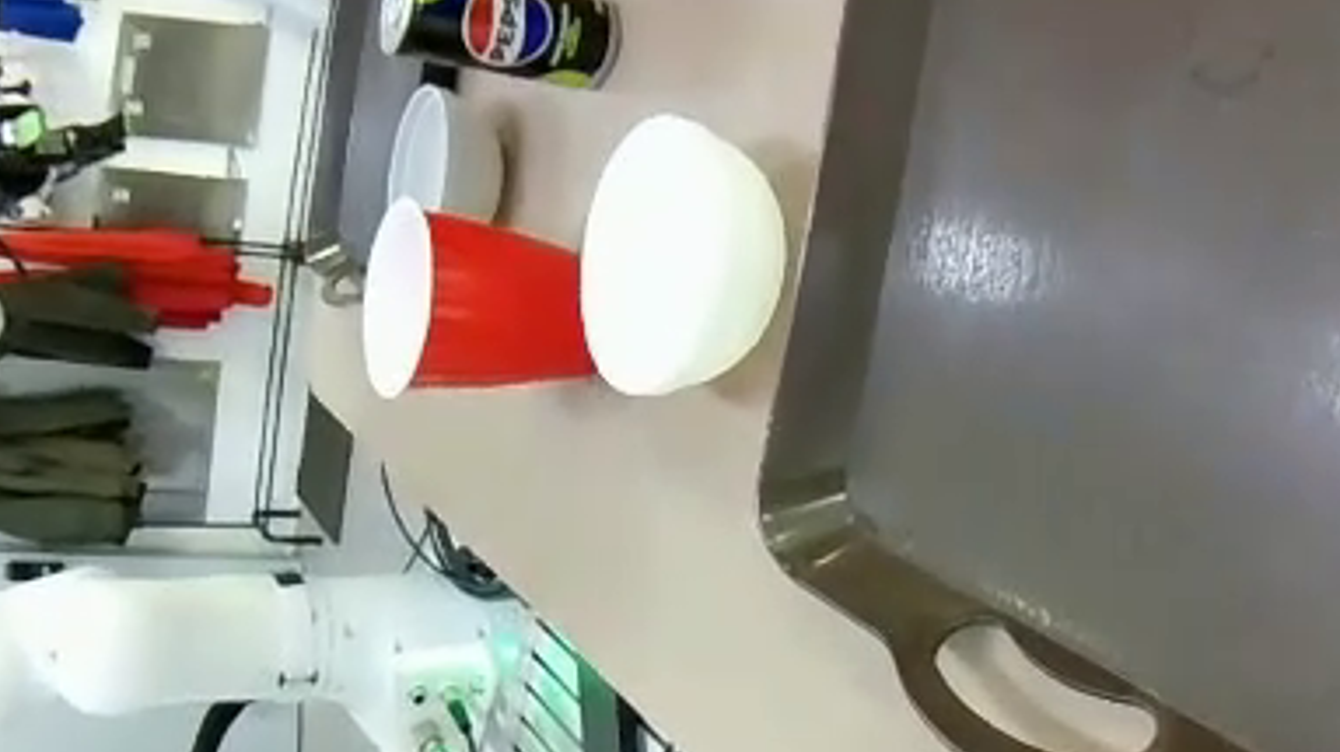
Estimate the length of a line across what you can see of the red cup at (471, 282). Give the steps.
True size ≈ 8.3 cm
Edges: (465, 219), (481, 386)
Apparent size = √((481 - 465)² + (386 - 219)²) = 168 px
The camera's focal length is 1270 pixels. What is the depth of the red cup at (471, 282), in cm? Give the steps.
Depth = focal length · true size / apparent size = 1270 · 8.3 / 168 = 62.7 cm
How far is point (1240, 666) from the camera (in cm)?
29.5
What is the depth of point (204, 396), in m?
4.289
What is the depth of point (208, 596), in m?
1.032
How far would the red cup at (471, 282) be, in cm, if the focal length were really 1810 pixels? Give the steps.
Depth = focal length · true size / apparent size = 1810 · 8.3 / 168 = 89.4 cm
